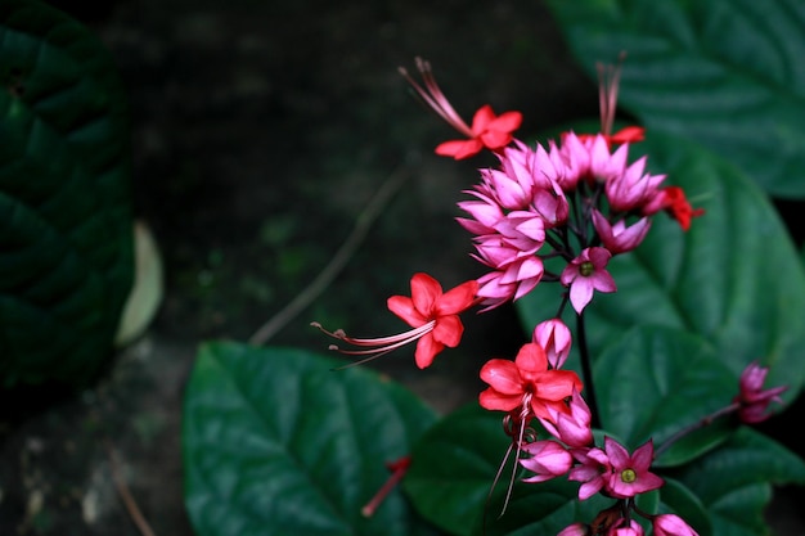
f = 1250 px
the green stem near (587, 370) observed depth (inches): 18.6
the dry stick near (334, 261) → the spot at pixel (41, 108) length (inches): 8.5
the dry stick near (334, 261) observed depth (inches): 28.9
distance from the long stamen near (376, 342) to the clerodendrum splendens flower near (421, 318) (inches): 0.7
the glossy green leaf near (662, 391) or the pink flower cluster near (560, 215) nearer camera: pink flower cluster
measured distance the pink flower cluster near (560, 215) to the green stem near (587, 370) (inches): 2.7
